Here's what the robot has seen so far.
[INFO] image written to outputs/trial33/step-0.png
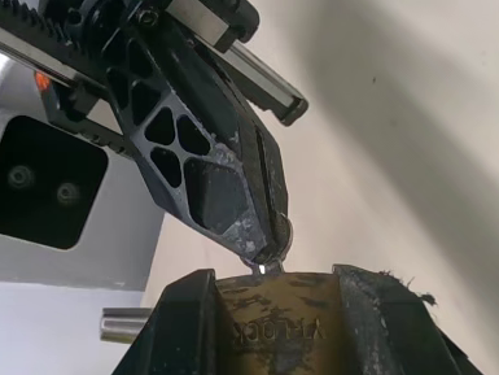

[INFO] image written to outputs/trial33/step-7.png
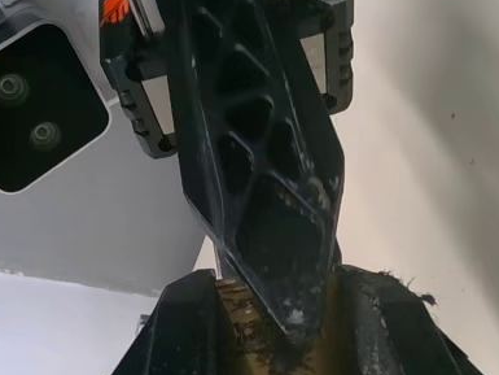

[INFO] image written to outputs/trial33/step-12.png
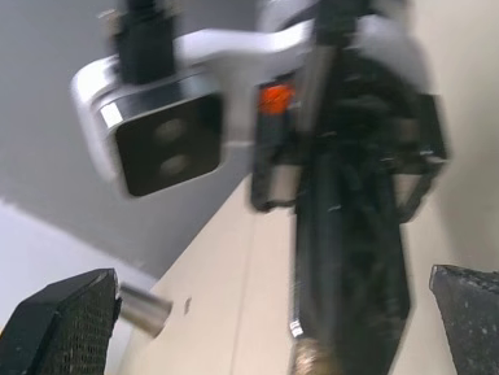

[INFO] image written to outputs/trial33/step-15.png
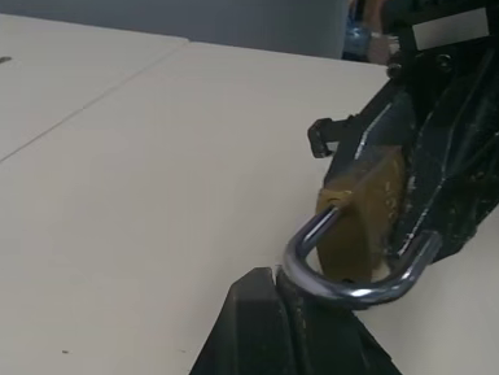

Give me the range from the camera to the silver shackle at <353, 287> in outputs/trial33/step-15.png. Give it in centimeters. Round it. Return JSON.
{"estimate_cm": 8}
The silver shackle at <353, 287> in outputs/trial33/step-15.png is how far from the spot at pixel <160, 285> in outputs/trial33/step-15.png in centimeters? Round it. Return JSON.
{"estimate_cm": 17}
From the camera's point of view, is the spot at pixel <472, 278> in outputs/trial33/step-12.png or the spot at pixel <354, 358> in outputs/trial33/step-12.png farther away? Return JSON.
{"estimate": "spot at pixel <354, 358> in outputs/trial33/step-12.png"}
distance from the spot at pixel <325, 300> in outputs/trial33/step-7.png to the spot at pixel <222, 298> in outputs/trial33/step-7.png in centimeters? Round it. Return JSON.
{"estimate_cm": 2}
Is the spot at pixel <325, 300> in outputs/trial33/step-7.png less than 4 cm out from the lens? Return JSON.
{"estimate": false}
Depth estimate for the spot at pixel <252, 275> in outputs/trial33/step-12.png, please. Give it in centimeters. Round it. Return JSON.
{"estimate_cm": 47}
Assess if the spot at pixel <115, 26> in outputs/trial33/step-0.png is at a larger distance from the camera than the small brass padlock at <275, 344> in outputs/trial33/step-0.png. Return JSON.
{"estimate": true}
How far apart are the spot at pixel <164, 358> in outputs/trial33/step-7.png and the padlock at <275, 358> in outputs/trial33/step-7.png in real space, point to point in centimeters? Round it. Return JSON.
{"estimate_cm": 2}
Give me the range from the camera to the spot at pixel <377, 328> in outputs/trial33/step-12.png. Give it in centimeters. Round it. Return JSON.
{"estimate_cm": 12}
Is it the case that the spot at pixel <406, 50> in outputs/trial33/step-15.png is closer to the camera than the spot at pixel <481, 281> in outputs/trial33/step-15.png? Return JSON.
{"estimate": true}
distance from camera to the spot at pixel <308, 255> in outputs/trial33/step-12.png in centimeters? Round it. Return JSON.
{"estimate_cm": 14}
